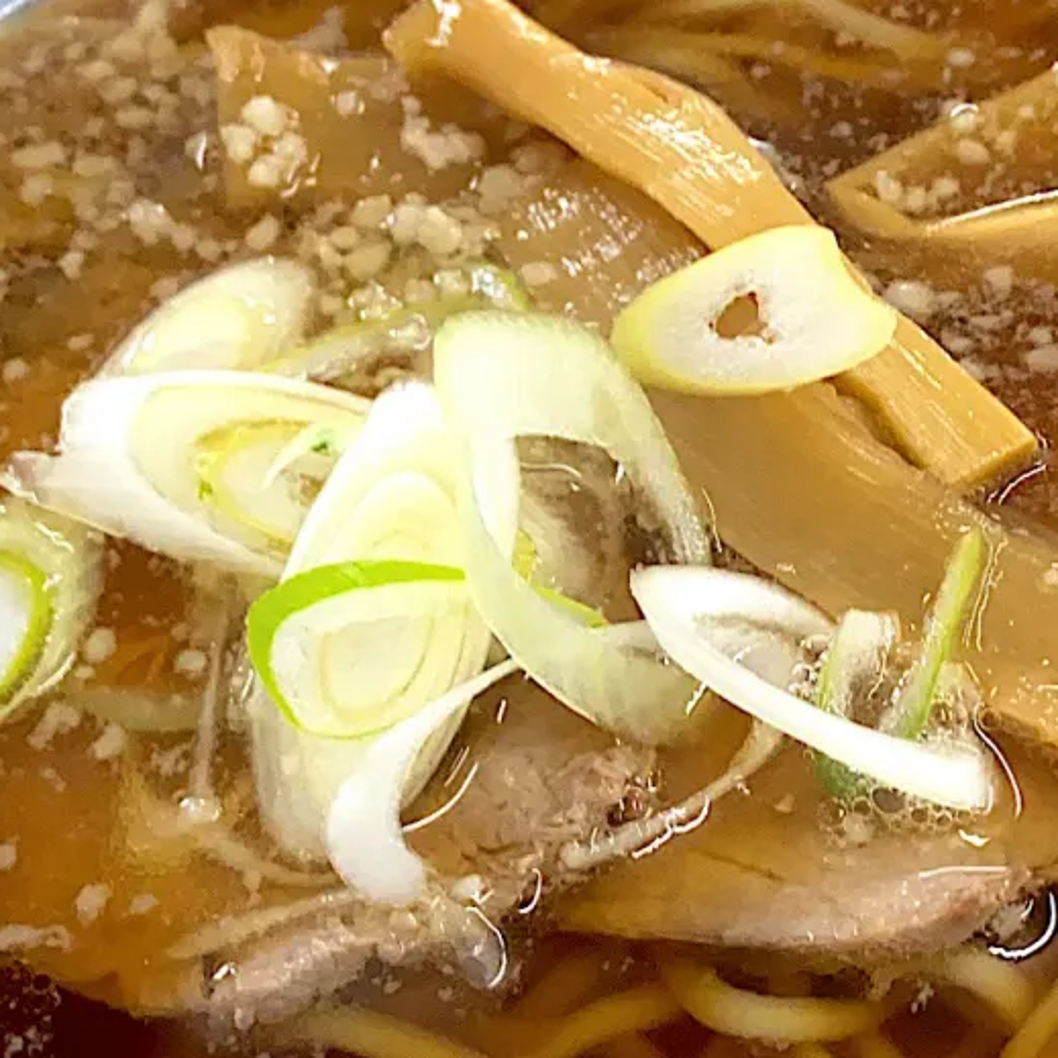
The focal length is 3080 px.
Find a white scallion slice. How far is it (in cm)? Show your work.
Pixel: (402, 632)
Edges: (308, 857), (435, 392)
Size in the image = sqrt((435 - 308)^2 + (857 - 392)^2) = 482 px
Physical size ≈ 4.2 cm
Distance from the camera = focal length * physical size / size in the image = 3080 * 4.2 / 482 = 26.8 cm
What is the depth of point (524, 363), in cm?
27.9
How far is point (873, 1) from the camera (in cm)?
34.2
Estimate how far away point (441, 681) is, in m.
0.27
